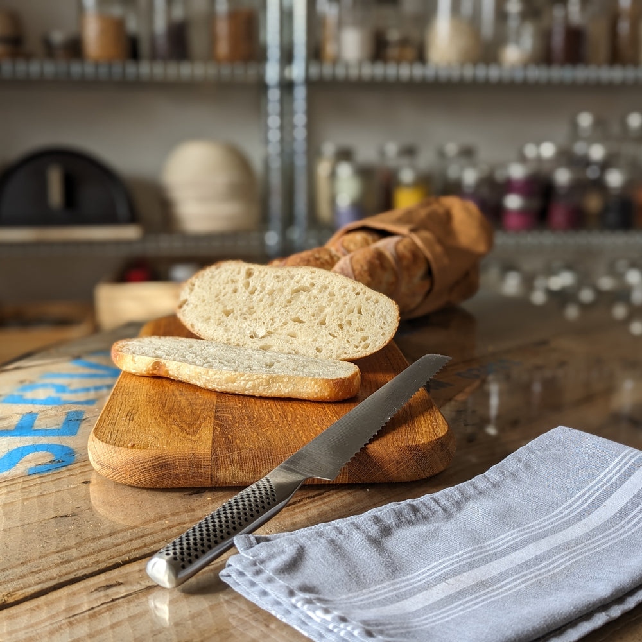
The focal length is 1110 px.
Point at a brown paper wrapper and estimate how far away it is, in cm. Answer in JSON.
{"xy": [439, 245], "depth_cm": 110.2}
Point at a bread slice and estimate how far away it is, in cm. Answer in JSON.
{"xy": [237, 369], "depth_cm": 82.1}
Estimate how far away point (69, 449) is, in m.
0.777
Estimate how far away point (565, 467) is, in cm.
71.5
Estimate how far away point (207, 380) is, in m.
0.816
